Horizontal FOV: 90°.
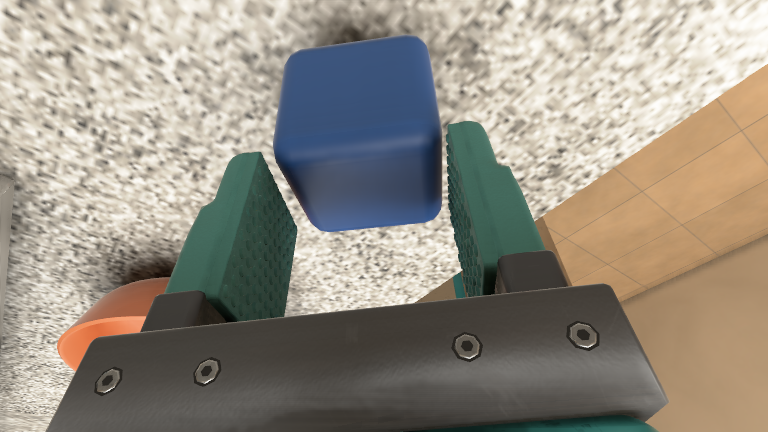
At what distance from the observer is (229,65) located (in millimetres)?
177

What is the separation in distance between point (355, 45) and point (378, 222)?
0.065 meters

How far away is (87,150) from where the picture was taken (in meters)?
0.208

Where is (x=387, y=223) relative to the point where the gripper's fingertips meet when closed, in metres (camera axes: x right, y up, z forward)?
(0.008, -0.014, 0.022)

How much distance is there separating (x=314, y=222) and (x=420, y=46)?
76 mm

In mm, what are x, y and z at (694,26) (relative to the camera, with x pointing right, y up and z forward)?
(138, 84, 171)

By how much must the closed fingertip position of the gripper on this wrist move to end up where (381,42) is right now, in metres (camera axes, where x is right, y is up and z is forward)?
(0.006, 0.050, 0.006)

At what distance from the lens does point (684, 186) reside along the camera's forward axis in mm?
1434

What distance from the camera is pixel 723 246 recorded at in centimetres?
171.4

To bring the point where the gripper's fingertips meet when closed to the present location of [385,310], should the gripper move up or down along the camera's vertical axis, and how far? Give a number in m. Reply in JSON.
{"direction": "down", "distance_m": 0.028}

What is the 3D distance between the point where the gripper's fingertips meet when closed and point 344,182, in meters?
0.007

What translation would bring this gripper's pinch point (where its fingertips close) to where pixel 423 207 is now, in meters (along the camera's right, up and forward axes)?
(0.022, -0.008, 0.013)

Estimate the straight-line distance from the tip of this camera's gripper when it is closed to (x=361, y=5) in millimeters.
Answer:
82

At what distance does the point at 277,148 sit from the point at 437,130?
50mm

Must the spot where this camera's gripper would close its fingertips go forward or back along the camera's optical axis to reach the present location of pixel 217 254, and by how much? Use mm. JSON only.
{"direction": "back", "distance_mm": 38}

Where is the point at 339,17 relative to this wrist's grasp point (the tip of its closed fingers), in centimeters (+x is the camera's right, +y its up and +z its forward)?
(-1.2, 7.3, 3.3)

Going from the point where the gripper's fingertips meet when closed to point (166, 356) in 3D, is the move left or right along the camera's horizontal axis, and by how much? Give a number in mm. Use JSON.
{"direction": "left", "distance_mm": 31}

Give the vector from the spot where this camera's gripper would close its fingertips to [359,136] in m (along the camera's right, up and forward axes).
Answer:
(0.000, 0.013, -0.014)

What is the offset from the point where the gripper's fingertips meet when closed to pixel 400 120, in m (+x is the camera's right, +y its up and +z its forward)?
(0.012, 0.017, -0.015)

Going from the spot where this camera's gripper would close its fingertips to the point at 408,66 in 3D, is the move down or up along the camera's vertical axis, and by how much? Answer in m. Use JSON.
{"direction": "up", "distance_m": 0.038}
